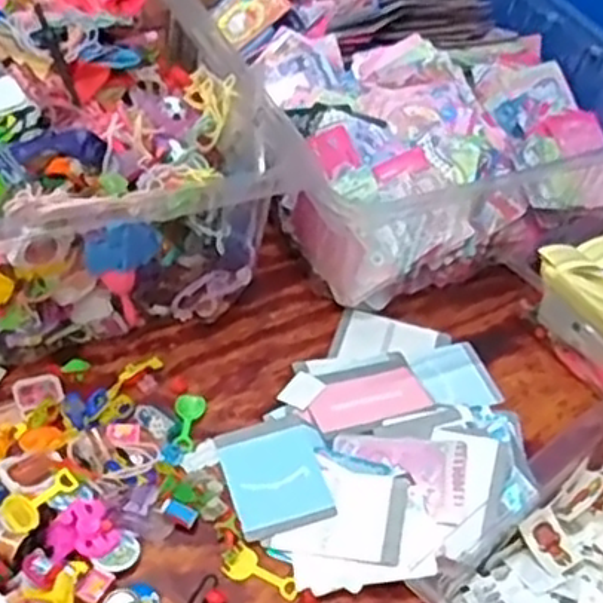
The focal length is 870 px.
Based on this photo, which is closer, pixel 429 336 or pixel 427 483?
pixel 427 483

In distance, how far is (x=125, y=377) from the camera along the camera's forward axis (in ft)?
2.036

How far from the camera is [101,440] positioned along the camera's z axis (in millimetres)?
567

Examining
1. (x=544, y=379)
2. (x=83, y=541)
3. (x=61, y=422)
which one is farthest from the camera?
(x=544, y=379)

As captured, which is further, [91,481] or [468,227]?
[468,227]

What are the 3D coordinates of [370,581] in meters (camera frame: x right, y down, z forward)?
(0.043, 0.173, 0.517)

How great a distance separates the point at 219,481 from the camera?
1.859ft

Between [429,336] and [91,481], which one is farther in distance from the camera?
[429,336]

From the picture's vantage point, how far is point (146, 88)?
702mm

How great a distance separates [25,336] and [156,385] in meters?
0.097

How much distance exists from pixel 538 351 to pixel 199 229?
0.283m

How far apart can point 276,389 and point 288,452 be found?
0.064 metres

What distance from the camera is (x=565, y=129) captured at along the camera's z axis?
767mm

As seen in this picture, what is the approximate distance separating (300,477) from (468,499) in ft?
0.362

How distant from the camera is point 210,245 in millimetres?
625

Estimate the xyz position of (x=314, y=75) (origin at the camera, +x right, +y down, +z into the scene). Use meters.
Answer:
(0.009, -0.188, 0.773)

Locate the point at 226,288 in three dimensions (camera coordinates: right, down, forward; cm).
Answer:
(-5.8, -0.8, 66.4)

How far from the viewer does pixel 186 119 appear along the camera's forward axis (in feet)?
2.175

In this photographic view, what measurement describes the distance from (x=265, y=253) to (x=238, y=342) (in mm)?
106

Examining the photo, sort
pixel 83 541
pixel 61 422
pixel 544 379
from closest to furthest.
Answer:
pixel 83 541
pixel 61 422
pixel 544 379

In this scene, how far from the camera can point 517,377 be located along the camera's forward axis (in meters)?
0.666

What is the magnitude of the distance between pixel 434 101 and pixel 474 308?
0.170 meters

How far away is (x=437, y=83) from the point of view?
75.3cm
